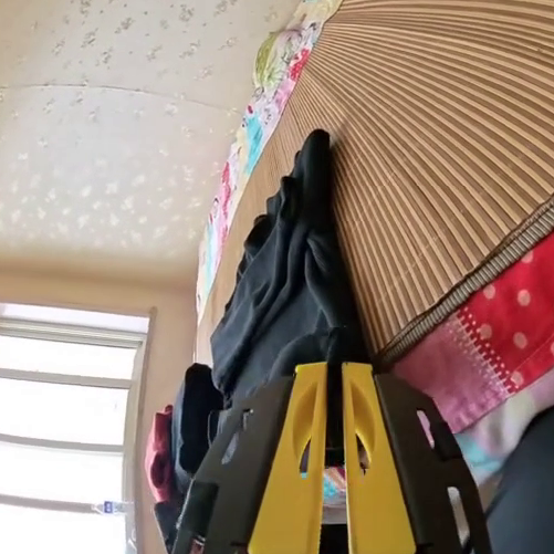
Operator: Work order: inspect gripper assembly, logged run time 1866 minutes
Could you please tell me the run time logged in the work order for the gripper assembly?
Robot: The logged run time is 1866 minutes.
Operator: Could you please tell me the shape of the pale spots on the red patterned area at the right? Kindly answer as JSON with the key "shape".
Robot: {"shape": "round"}
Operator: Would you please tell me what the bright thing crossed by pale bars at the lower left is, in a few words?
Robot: A window
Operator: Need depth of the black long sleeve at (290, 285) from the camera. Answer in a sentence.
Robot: The black long sleeve at (290, 285) sits 383 millimeters from the camera.
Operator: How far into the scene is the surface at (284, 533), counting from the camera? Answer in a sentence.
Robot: The picture puts the surface at (284, 533) at a depth of 50 millimeters.
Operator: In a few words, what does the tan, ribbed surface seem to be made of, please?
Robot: Thin bamboo or wooden strips
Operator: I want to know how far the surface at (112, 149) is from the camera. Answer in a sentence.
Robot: The surface at (112, 149) has a depth from the camera of 1757 millimeters.
